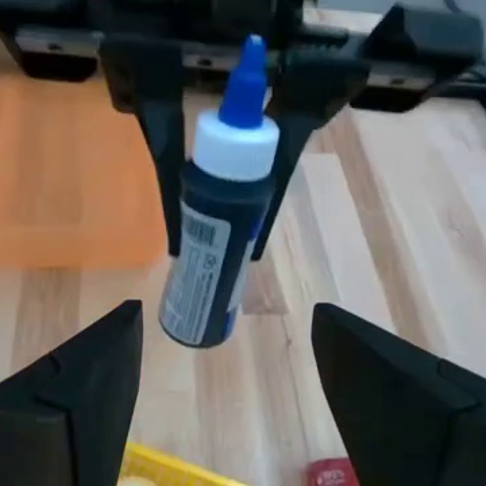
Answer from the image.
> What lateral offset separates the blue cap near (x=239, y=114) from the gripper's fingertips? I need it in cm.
Right: 0.6 cm
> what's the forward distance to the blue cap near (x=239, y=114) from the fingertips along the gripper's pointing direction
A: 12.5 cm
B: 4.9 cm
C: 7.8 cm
B
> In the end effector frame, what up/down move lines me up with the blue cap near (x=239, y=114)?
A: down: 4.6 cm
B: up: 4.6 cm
B
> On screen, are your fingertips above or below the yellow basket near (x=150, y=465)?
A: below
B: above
B
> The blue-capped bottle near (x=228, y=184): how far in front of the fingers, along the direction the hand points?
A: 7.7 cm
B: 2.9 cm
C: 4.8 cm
C
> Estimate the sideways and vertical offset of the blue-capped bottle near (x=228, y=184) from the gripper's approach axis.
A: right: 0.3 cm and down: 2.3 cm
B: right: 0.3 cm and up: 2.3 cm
B
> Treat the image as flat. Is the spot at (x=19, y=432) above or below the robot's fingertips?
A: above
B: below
B
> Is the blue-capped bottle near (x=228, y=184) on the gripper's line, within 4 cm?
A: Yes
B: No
A
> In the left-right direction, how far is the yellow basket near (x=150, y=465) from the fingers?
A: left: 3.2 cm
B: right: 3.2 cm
A
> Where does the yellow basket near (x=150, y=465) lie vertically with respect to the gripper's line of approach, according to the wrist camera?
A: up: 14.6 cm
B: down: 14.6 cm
B
